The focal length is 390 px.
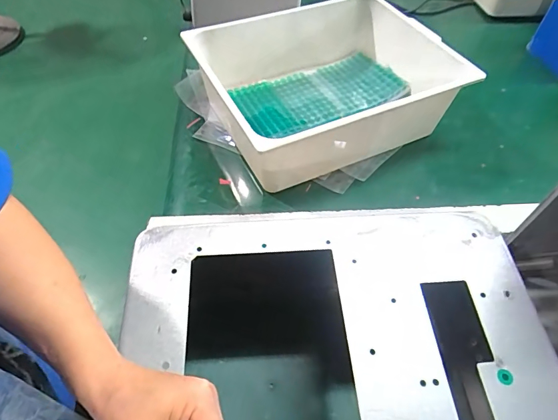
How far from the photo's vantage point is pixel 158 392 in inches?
9.15

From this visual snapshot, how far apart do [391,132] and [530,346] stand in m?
0.327

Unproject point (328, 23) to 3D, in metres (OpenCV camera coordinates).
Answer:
(0.092, -0.343, 0.725)

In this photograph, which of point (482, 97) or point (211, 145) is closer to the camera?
point (211, 145)

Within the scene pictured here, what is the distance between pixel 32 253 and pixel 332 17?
2.072 feet

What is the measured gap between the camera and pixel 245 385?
1.379 feet

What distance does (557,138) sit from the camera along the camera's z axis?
67.6cm

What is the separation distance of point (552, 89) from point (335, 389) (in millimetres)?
723

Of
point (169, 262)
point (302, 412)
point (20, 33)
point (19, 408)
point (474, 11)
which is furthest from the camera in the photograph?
point (20, 33)

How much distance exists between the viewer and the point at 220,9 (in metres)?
0.994

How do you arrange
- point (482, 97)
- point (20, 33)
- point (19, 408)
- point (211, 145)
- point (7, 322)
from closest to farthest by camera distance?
point (19, 408), point (7, 322), point (211, 145), point (482, 97), point (20, 33)

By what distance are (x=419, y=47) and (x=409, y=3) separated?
1.429 feet

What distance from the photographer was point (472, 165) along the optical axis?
2.022 feet

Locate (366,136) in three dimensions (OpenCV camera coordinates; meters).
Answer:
(0.119, -0.100, 0.535)

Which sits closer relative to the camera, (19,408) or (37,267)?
(19,408)

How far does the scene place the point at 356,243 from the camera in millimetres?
372

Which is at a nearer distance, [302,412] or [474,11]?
[302,412]

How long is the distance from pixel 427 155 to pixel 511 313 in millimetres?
337

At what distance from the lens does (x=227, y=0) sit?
3.127 ft

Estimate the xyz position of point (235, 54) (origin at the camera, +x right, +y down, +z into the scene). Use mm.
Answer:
(-65, -236, 597)

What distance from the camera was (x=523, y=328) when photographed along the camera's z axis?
32.6 centimetres

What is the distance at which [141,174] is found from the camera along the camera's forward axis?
5.837 ft

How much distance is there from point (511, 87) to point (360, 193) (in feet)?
1.449
